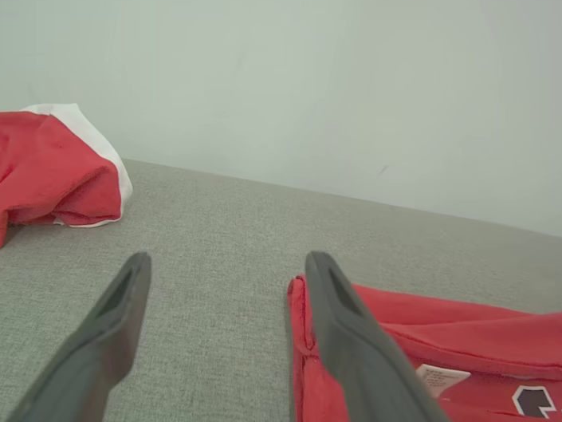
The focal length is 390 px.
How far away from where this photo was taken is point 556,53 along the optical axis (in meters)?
0.635

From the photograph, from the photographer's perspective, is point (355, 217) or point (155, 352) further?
point (355, 217)

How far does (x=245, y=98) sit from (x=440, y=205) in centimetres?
38.3

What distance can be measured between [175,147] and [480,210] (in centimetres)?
53.8

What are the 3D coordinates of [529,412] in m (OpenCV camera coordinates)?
(0.151, 0.122, 0.239)

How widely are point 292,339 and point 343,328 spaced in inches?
6.63

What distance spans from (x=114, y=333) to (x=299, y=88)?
58.4 cm

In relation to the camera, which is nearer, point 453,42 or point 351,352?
point 351,352

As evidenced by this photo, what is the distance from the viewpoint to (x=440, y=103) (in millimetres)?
647

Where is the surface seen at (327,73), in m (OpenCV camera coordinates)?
(0.066, -0.203, 0.612)

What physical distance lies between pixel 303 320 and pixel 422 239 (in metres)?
0.219

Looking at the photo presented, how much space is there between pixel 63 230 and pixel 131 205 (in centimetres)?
7.1

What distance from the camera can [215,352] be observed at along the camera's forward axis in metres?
0.219

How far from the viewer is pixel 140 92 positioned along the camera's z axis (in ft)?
1.940

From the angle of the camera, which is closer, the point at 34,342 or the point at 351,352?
the point at 351,352

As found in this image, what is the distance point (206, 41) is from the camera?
57.4 cm

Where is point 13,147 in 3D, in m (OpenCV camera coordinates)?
(-0.210, -0.052, 0.280)

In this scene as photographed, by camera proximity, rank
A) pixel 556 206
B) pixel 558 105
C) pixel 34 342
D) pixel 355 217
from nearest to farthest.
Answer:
pixel 34 342
pixel 355 217
pixel 558 105
pixel 556 206

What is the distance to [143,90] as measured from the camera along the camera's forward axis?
0.590 m

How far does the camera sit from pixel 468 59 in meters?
0.625

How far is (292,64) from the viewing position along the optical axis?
60.1 centimetres

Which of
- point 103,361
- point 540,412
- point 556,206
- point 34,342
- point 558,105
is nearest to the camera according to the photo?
point 103,361

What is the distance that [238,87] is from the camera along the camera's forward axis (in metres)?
0.604
